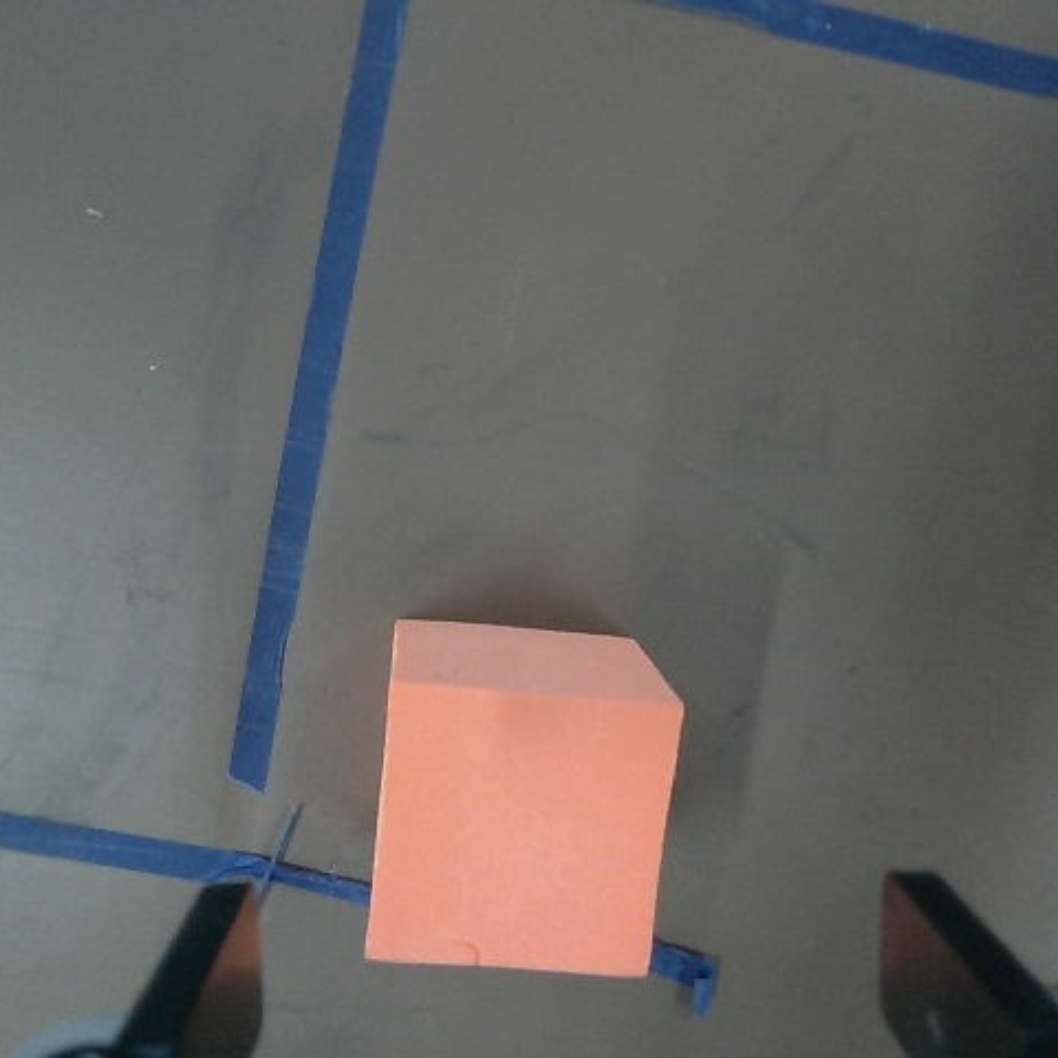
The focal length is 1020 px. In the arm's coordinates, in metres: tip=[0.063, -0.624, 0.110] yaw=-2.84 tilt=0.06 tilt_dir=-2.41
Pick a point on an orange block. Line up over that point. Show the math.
Orange block: at (530, 739)
Spot straight below the gripper: (534, 794)
Error right in the image ~ -0.001 m
Error up in the image ~ 0.012 m
Image right, in the arm's axes = (cos(yaw), sin(yaw)) = (cos(-2.84), sin(-2.84)) = (-0.955, -0.297)
Image up, in the arm's axes = (-sin(yaw), cos(yaw)) = (0.297, -0.955)
Move = error right * image right + error up * image up = -0.001 * (-0.955, -0.297) + 0.012 * (0.297, -0.955) = (0.005, -0.011) m
Target = tip + move = (0.063, -0.624) + (0.005, -0.011) = (0.068, -0.635) m
Length of the move = sqrt(0.005**2 + (-0.011)**2) = 0.012 m
Lined up before moving (within 0.02 m)? 0.012 < 0.02, so yes
